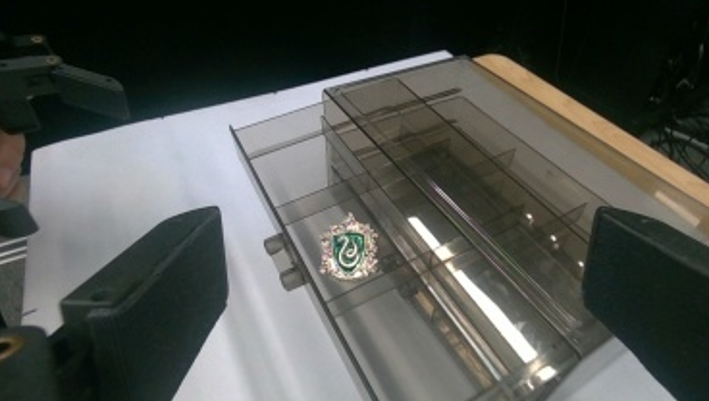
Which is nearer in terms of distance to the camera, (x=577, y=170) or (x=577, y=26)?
(x=577, y=170)

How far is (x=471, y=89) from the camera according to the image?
0.35 metres

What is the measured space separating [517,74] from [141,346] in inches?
23.55

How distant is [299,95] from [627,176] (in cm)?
35.9

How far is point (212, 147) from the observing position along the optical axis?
16.80 inches

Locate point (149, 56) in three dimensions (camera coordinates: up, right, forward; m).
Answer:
(0.265, -0.378, 0.770)

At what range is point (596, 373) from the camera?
0.26 m

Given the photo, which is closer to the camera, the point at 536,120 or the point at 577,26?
the point at 536,120

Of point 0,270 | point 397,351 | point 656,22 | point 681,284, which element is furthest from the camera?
point 656,22

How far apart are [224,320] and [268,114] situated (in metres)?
0.25

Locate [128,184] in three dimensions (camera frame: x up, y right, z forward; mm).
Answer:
(15, -209, 387)

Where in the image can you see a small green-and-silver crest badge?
(351, 251)

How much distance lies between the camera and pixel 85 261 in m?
0.33

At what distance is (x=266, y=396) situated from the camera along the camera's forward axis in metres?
0.26

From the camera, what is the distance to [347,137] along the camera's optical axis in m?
0.31

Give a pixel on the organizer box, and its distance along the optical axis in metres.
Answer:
(453, 220), 0.217 metres

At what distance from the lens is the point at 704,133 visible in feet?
5.21

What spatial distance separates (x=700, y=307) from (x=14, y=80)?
0.32m

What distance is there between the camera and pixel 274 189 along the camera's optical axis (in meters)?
0.38
